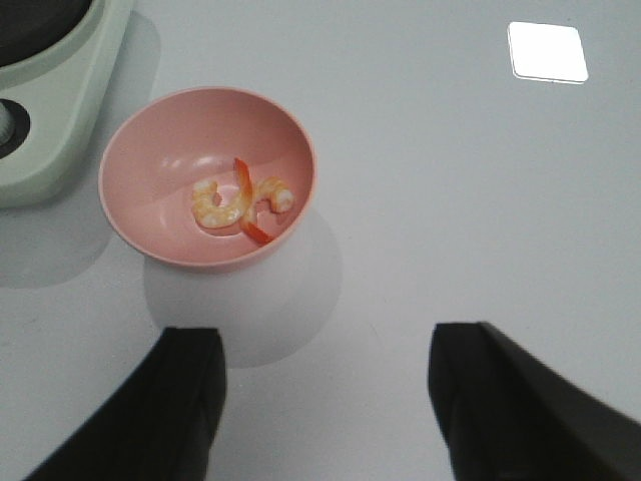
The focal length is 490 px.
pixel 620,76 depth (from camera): 17.9 inches
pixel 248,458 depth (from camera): 11.5 inches
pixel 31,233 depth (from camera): 13.7 inches
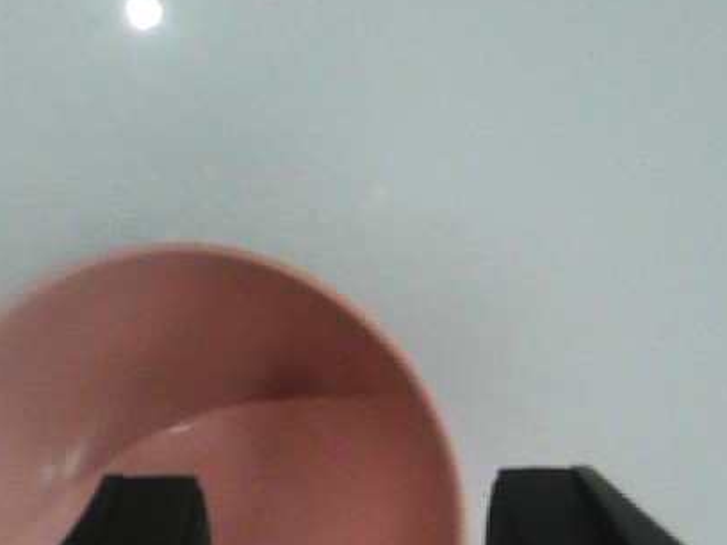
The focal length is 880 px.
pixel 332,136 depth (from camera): 11.1 inches
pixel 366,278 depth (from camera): 10.8 inches
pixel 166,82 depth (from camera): 11.2 inches
